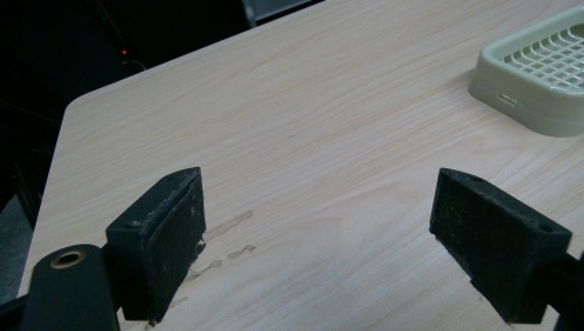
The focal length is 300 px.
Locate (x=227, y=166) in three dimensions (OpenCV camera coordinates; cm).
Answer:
(-5.5, 0.0, 25.5)

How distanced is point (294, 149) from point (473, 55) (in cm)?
19.9

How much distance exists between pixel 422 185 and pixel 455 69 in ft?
0.470

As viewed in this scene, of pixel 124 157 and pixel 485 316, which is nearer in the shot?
pixel 485 316

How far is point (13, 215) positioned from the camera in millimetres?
1274

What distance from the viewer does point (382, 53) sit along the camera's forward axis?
0.322 metres

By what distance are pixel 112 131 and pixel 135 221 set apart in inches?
12.39

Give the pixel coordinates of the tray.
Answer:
(544, 72)

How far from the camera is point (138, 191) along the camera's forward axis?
0.258 meters

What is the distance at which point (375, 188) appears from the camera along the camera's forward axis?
0.685 ft

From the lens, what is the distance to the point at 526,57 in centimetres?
24.4

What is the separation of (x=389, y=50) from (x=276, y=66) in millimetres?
127

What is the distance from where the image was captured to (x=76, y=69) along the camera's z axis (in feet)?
4.201

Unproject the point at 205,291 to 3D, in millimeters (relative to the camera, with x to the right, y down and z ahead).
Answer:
(-53, 78, 184)

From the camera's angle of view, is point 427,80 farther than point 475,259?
Yes

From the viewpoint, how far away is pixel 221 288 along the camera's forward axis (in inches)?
7.21

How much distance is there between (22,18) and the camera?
1127 millimetres
